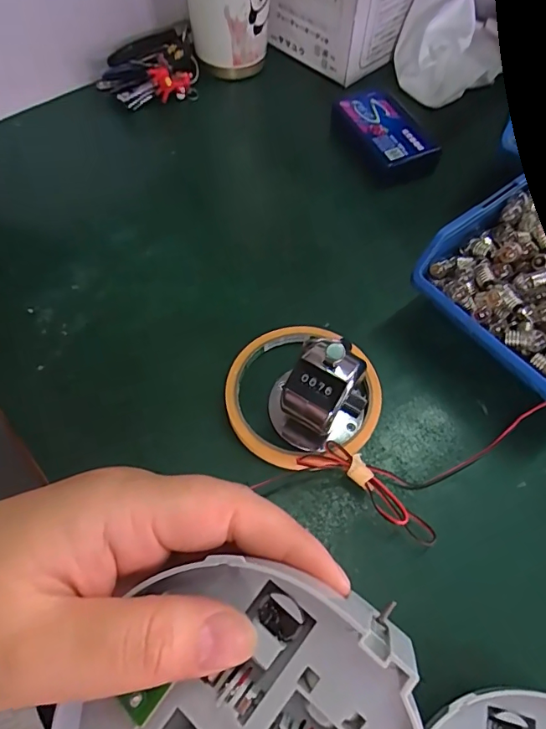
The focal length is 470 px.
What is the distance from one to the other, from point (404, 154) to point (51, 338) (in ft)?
0.954

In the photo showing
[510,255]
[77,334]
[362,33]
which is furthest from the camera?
[362,33]

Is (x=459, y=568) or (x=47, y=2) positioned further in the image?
(x=47, y=2)

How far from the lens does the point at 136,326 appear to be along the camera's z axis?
30.6 centimetres

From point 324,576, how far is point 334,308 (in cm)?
19.2

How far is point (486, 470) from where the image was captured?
260mm

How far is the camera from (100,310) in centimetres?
31.0

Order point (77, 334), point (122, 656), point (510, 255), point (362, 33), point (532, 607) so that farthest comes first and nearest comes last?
point (362, 33) > point (77, 334) > point (510, 255) > point (532, 607) > point (122, 656)

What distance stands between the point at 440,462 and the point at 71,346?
9.17 inches

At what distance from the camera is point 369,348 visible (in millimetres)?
298

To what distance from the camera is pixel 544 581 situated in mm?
233

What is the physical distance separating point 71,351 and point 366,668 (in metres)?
0.242

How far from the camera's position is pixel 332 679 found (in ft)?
0.441

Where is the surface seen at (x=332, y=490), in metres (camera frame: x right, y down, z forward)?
(0.032, 0.068, 0.253)

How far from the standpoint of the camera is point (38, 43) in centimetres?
32.7

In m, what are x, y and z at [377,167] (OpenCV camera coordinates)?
(0.079, -0.150, 0.359)

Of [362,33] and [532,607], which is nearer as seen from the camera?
[532,607]

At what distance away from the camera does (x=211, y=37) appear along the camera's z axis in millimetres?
417

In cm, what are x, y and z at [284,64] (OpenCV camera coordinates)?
(1.1, -29.3, 46.2)

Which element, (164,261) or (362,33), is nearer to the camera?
(164,261)

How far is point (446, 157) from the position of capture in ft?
1.279

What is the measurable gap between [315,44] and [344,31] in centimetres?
4.0

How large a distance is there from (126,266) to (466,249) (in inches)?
8.71
